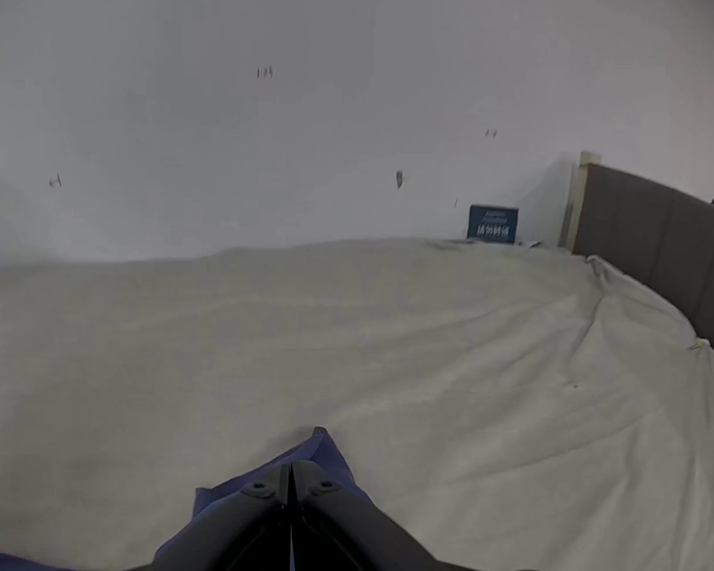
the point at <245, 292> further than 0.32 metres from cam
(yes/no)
Yes
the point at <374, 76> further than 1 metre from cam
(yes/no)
No
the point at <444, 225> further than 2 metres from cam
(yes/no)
No
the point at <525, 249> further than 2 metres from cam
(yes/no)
No
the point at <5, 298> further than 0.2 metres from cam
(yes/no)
Yes
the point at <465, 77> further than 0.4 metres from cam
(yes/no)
Yes
